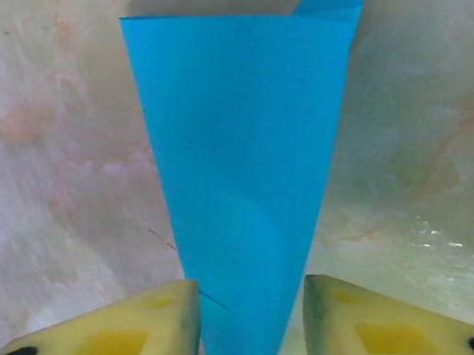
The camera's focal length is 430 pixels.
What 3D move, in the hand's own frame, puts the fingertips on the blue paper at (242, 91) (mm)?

2 mm to the left / 35 mm up / 35 mm forward

